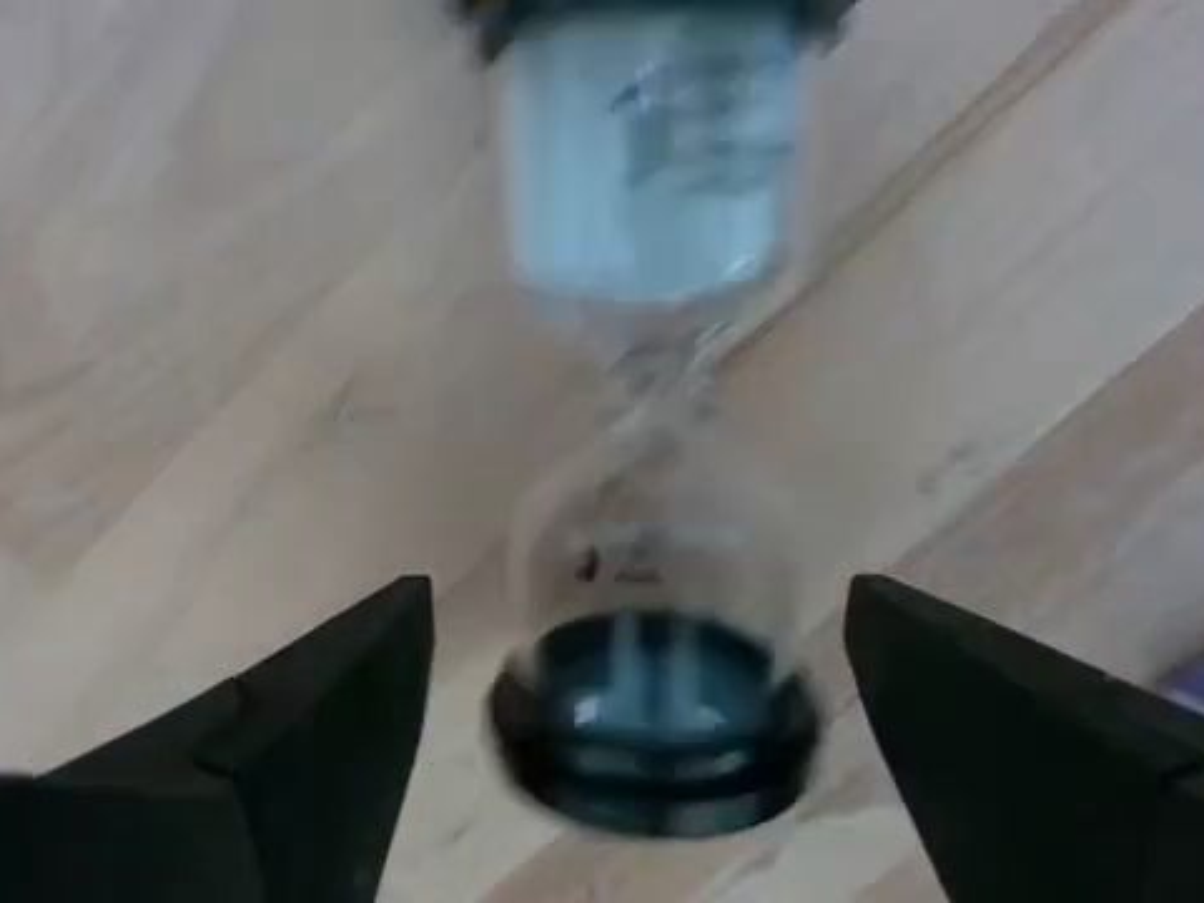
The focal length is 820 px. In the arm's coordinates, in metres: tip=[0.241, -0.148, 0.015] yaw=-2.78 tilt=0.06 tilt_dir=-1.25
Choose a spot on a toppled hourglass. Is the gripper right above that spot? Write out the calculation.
Toppled hourglass: at (653, 427)
Where the gripper would land: (636, 601)
Error right in the image ≈ 0.003 m
Error up in the image ≈ 0.019 m
Image right, in the arm's axes = (cos(yaw), sin(yaw)) = (cos(-2.78), sin(-2.78)) = (-0.935, -0.354)
Image up, in the arm's axes = (-sin(yaw), cos(yaw)) = (0.354, -0.935)
Move = error right * image right + error up * image up = 0.003 * (-0.935, -0.354) + 0.019 * (0.354, -0.935) = (0.004, -0.019) m
New position = tip + move = (0.241, -0.148) + (0.004, -0.019) = (0.245, -0.167) m
Length of the move = sqrt(0.004^2 + (-0.019)^2) = 0.019 m
Lined up (within 0.02 m)? 0.019 < 0.02, so yes
